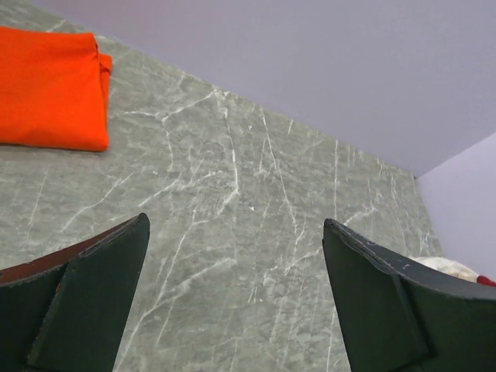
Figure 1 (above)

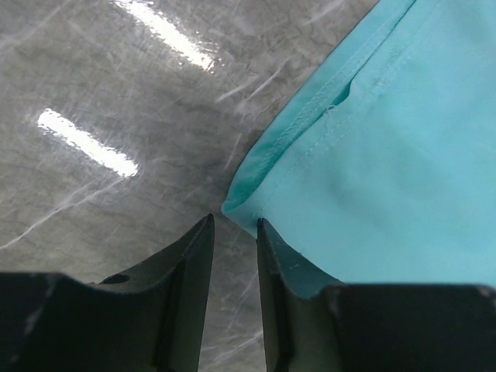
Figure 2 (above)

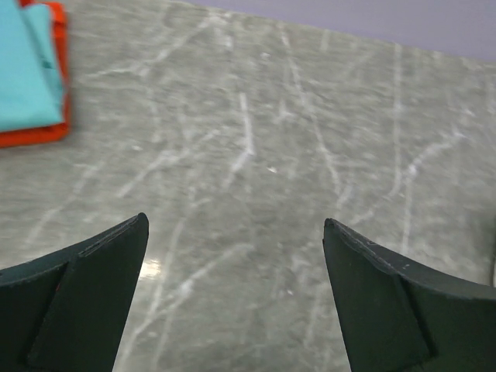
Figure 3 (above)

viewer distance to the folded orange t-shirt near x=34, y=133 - 33.5 cm.
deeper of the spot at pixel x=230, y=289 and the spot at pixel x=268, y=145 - The spot at pixel x=268, y=145.
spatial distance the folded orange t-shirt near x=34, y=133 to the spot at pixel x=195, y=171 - 18.3 cm.
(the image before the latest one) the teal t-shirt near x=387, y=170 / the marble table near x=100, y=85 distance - 15.7 cm.
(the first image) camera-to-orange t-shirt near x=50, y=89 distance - 41.7 cm.
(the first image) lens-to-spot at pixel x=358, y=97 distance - 70.8 cm.
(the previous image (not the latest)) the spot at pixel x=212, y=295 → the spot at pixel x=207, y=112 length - 10.3 cm.
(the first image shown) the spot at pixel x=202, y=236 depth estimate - 46.3 cm.
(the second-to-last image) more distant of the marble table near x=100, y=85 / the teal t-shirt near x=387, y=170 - The teal t-shirt.
